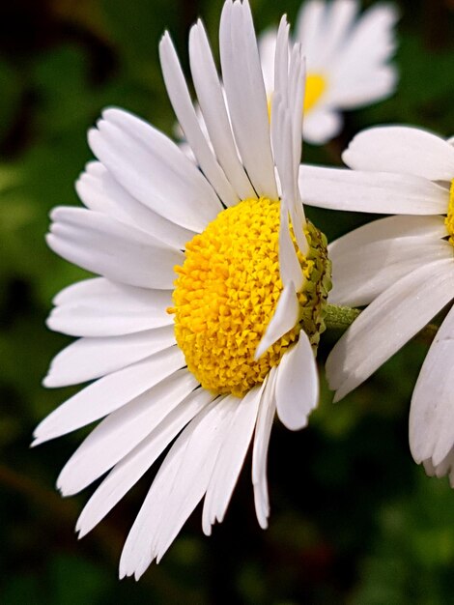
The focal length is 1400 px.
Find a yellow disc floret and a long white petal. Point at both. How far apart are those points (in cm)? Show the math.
Yellow disc floret: pixel (241, 296), depth ≈ 10.0 cm
Long white petal: pixel (176, 487), depth ≈ 9.8 cm
Difference across the image ≈ 1.4 cm
Depth difference = 10.0 − 9.8 = 0.2 cm
Distance = √(difference across the image² + depth difference²) = √(1.4² + 0.2²) = 1.4 cm
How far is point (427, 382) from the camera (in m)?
0.092
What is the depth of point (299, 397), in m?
0.085
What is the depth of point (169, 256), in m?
0.114
